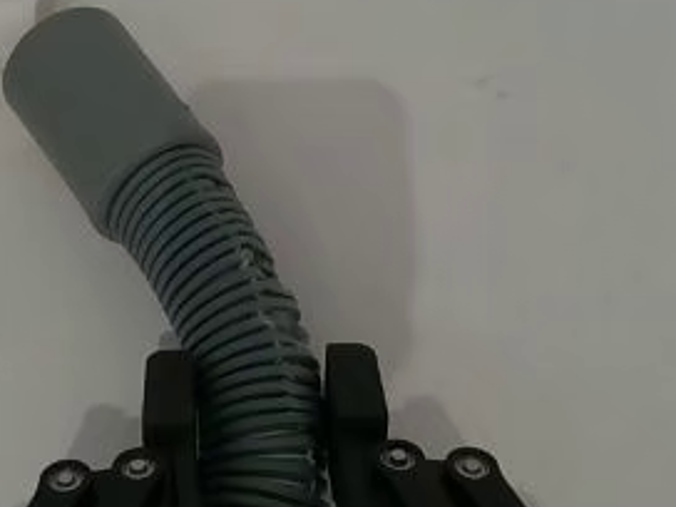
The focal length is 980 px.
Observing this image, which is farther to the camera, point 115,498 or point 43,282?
point 43,282

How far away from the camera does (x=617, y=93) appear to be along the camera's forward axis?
0.187 m

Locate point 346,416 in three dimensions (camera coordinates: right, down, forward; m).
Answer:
(0.001, 0.026, 0.156)

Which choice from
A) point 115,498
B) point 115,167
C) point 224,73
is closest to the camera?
point 115,498

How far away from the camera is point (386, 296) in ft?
0.556

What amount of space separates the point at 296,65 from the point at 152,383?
0.225ft

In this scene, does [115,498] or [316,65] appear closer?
[115,498]

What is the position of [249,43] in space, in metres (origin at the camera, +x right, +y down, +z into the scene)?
(-0.017, -0.041, 0.190)

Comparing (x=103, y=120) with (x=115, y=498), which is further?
(x=103, y=120)

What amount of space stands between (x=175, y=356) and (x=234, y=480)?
2.3cm

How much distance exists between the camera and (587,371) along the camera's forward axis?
0.542 ft

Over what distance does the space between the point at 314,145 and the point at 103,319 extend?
0.050 metres

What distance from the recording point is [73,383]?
162 millimetres

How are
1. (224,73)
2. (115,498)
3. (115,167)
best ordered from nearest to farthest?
1. (115,498)
2. (115,167)
3. (224,73)

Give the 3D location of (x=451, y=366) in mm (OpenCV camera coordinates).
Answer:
(18, 19, 165)

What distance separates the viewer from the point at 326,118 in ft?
0.603

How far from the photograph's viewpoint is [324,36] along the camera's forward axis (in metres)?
0.191

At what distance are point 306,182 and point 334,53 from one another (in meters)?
0.028

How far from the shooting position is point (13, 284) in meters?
0.168

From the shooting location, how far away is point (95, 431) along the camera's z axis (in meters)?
0.158

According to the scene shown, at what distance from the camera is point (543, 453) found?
0.159 metres
